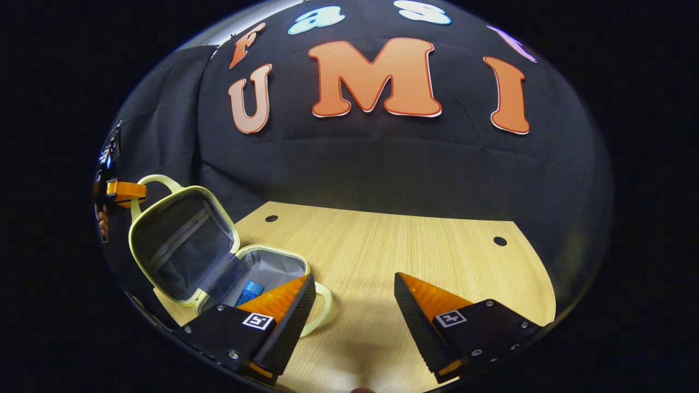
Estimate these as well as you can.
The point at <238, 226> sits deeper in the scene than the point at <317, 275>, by 19.7 centimetres.
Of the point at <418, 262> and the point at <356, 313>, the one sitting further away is the point at <418, 262>.
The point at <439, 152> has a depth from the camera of 43.5 centimetres.
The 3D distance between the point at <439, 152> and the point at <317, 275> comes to 49.3 centimetres.
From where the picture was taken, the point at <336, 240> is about 51.7 centimetres away.
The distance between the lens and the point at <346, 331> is 24.9 centimetres.
